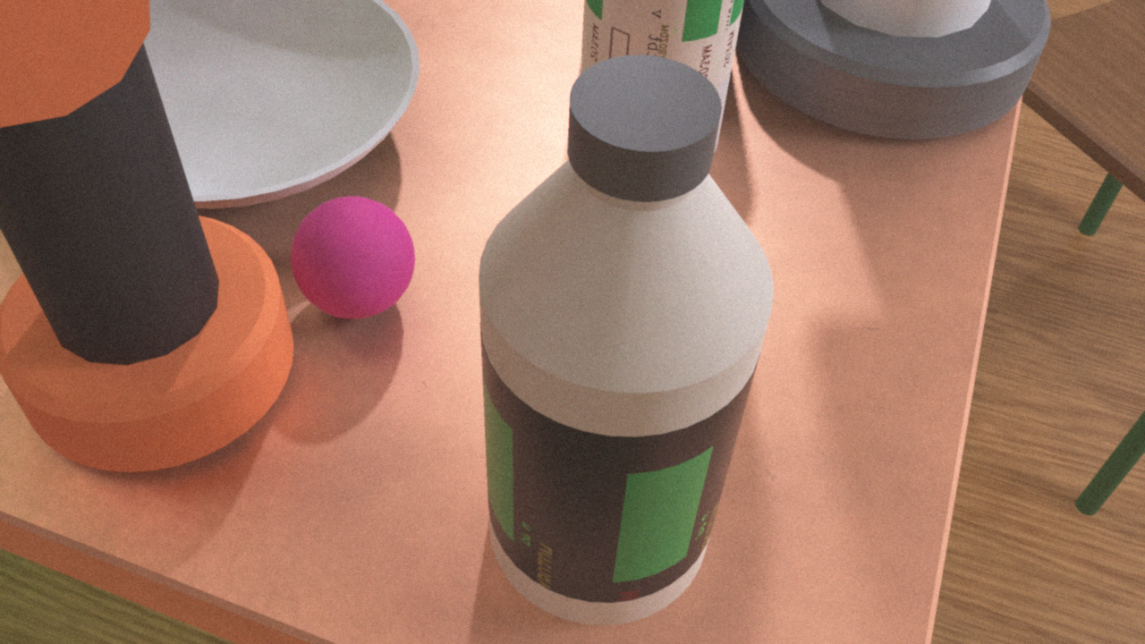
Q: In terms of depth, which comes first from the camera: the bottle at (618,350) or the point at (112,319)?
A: The bottle at (618,350), it seems.
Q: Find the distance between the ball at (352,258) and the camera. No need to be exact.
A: 357 mm or so.
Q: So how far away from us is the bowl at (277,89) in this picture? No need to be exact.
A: About 463 mm from the camera.
